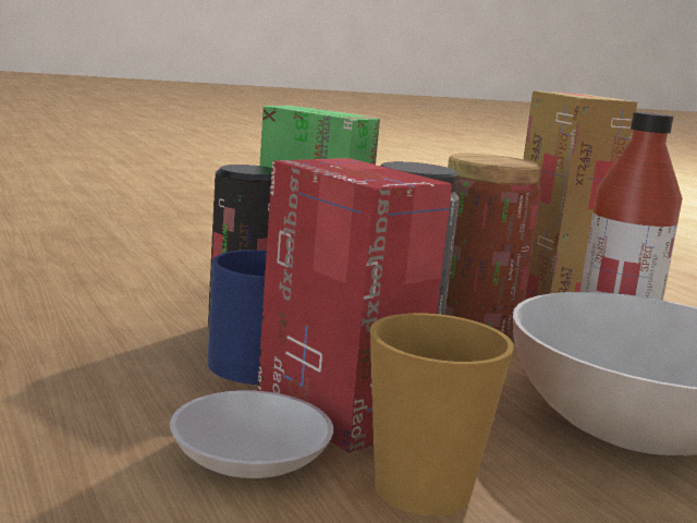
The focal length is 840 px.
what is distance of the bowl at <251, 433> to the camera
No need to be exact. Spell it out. fifty-one centimetres
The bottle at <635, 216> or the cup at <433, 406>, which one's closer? the cup
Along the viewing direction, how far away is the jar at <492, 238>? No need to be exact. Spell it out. sixty-nine centimetres
